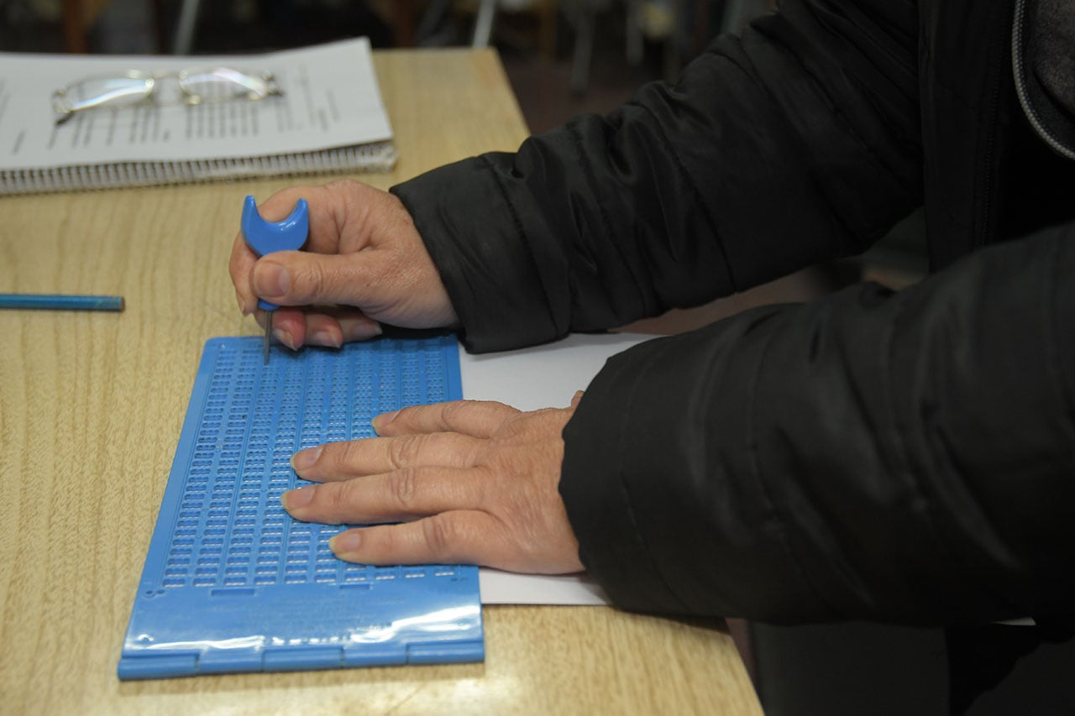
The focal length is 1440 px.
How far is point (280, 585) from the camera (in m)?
0.532
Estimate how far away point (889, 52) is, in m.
0.693
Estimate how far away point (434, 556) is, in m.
0.544
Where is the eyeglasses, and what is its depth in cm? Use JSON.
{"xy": [148, 88], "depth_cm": 86.9}
